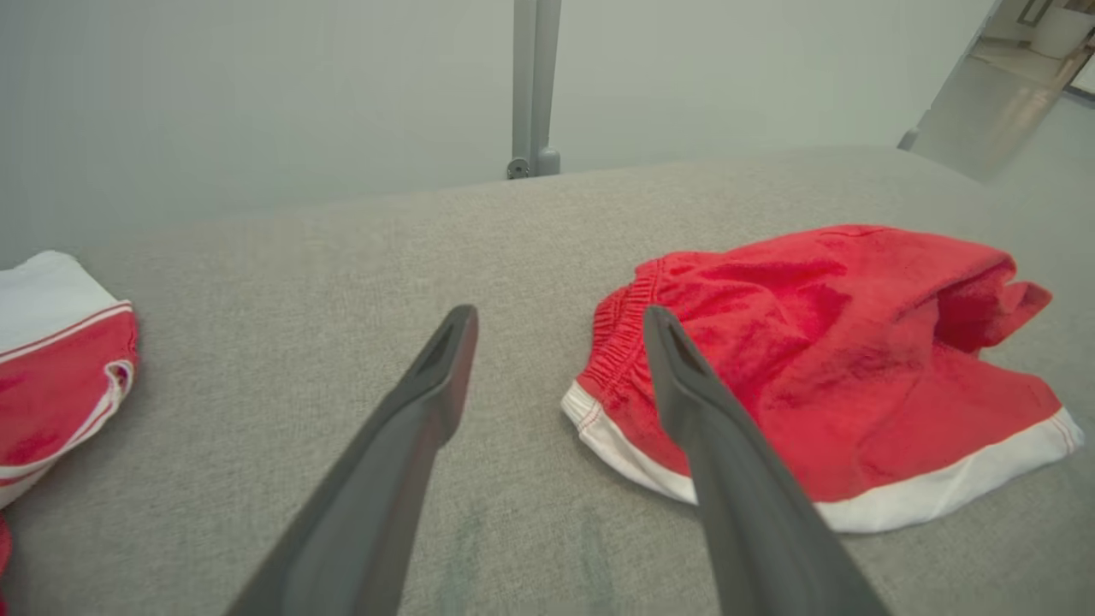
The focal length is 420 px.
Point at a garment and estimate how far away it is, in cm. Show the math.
Pixel: (842, 317)
Edge pixels: (792, 234), (841, 531)
Span in the image = sqrt((841 - 792)^2 + (531 - 234)^2) = 301 px
Real span: about 14.9 cm
Distance = focal length * real span / span in the image = 420 * 14.9 / 301 = 20.8 cm
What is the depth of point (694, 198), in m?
0.378
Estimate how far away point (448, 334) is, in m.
0.095
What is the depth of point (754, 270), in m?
0.214
